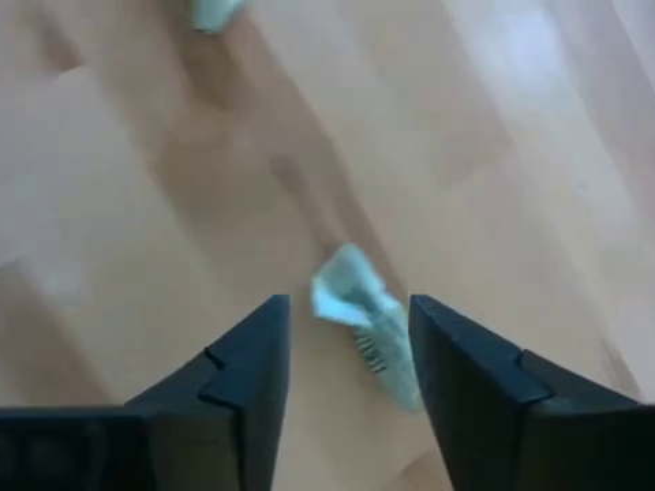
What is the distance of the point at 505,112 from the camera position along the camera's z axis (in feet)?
0.61

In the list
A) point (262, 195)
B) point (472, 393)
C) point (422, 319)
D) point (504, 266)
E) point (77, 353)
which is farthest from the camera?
point (504, 266)

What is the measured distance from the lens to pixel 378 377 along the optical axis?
0.523 feet

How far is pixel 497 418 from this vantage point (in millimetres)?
66

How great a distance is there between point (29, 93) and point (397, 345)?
0.14m

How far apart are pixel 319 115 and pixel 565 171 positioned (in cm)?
11.2

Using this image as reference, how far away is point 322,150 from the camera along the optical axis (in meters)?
0.16

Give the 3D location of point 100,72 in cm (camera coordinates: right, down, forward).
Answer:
(-7.1, -5.4, 13.6)

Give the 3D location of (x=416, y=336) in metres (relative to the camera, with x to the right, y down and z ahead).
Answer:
(0.020, 0.020, 0.098)

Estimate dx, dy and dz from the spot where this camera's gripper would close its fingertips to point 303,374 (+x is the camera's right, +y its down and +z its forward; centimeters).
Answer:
(-1.6, 2.5, 4.1)

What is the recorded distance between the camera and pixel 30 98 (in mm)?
129

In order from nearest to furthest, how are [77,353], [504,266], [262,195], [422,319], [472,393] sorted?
[472,393]
[422,319]
[77,353]
[262,195]
[504,266]

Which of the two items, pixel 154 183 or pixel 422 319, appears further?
pixel 154 183

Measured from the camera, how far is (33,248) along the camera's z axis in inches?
5.01

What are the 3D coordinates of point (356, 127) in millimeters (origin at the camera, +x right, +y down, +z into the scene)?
(11, -43, 163)

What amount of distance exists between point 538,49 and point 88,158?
18.4 centimetres

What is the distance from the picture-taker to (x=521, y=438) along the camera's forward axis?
0.06 meters

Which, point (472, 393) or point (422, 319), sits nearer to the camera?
point (472, 393)

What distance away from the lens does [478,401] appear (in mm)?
71

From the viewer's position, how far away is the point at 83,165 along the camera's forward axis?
0.13 metres

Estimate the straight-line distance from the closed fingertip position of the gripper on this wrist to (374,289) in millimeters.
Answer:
44

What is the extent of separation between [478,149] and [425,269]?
0.178 ft

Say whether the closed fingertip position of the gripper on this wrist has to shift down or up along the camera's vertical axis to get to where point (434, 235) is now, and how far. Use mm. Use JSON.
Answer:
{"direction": "up", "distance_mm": 22}

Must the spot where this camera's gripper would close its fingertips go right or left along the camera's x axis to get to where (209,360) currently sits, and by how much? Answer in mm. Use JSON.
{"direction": "left", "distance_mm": 27}

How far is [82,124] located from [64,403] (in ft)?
0.27

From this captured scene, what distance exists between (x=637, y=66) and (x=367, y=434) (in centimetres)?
20.8

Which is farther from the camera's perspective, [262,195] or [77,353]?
[262,195]
